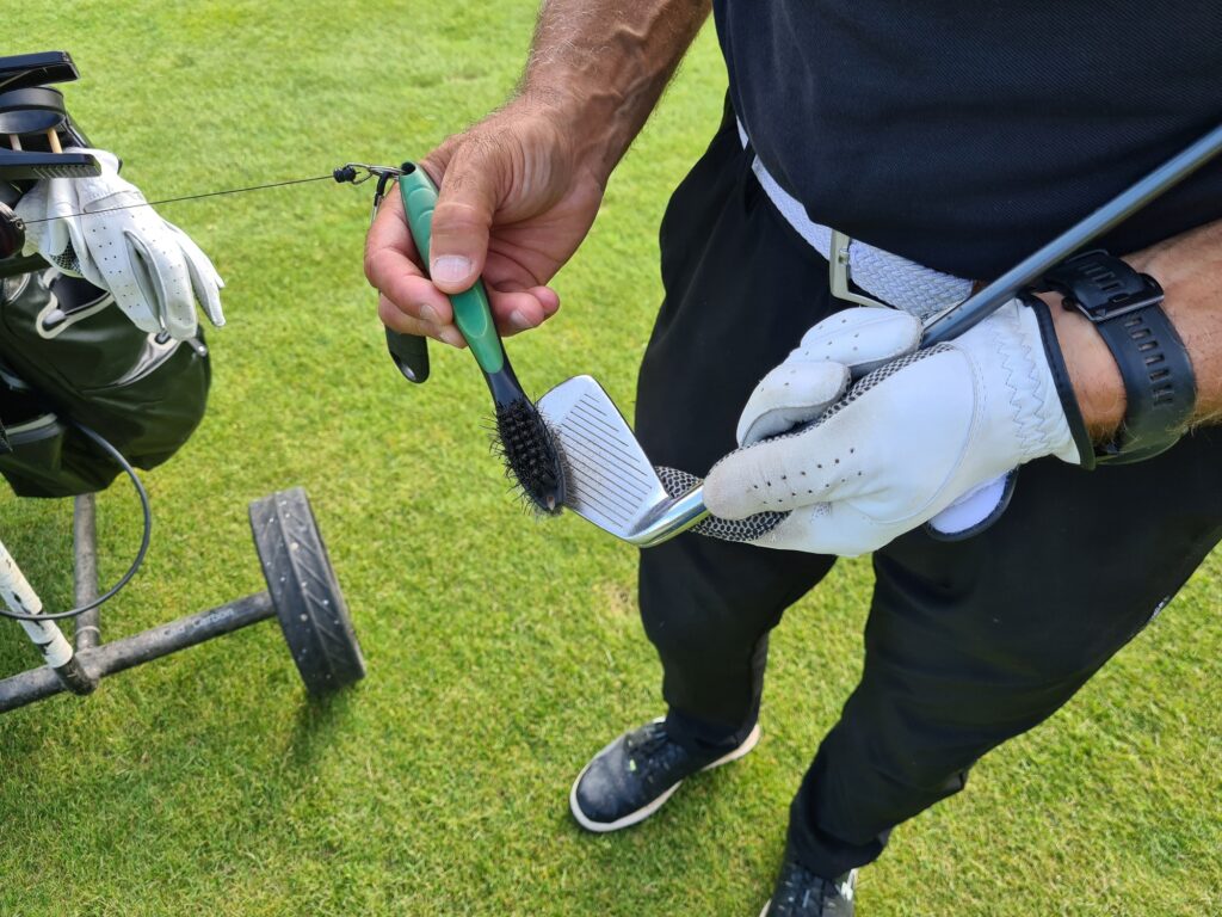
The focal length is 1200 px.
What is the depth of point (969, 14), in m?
0.47
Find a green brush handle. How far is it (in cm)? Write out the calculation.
Pixel: (467, 300)
Edges: (403, 162), (499, 370)
Apparent span = sqrt((499 - 403)^2 + (370 - 162)^2) = 229 px
Real span ≈ 11.2 cm
Distance = focal length * real span / apparent span = 1200 * 11.2 / 229 = 58.7 cm
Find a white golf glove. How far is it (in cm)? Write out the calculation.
Pixel: (892, 428)
Edges: (704, 494), (1049, 373)
Apparent span = sqrt((1049 - 704)^2 + (494 - 373)^2) = 366 px
Real span ≈ 15.2 cm
Distance = focal length * real span / apparent span = 1200 * 15.2 / 366 = 49.8 cm
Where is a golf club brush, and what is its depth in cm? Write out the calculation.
Pixel: (494, 363)
Edges: (403, 165), (555, 512)
Apparent span = sqrt((555 - 403)^2 + (512 - 165)^2) = 379 px
Real span ≈ 18.5 cm
Distance = focal length * real span / apparent span = 1200 * 18.5 / 379 = 58.6 cm
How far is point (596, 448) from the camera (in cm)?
58.8
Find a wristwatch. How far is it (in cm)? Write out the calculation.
Pixel: (1133, 351)
Edges: (1093, 251), (1167, 447)
Apparent span = sqrt((1167 - 1093)^2 + (447 - 251)^2) = 210 px
Real span ≈ 8.1 cm
Distance = focal length * real span / apparent span = 1200 * 8.1 / 210 = 46.3 cm
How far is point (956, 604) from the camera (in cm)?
58.8
